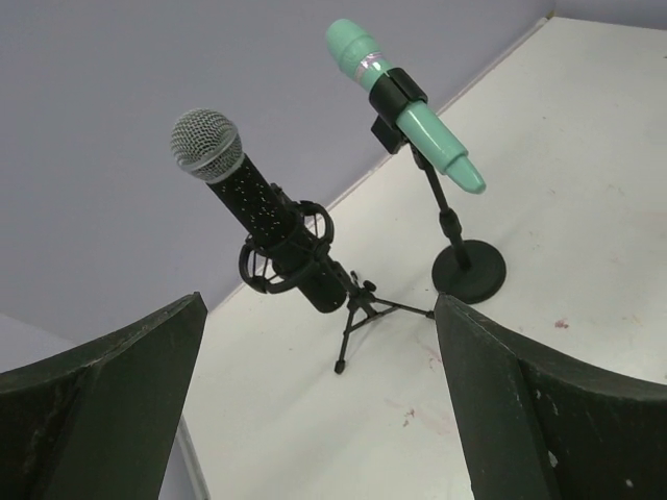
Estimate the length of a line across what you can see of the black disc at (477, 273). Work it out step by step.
Physical size ≈ 10.7 cm
Edges: (438, 256), (501, 284)
Size in pixels = √((501 − 438)² + (284 − 256)²) = 69 px
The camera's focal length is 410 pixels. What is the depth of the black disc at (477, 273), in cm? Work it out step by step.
Depth = focal length × physical size / size in pixels = 410 × 10.7 / 69 = 63.6 cm
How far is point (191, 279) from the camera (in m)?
0.781
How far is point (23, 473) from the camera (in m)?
0.065
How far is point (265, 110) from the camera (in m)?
0.687
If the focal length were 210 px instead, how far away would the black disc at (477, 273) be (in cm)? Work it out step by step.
Depth = focal length × physical size / size in pixels = 210 × 10.7 / 69 = 32.6 cm
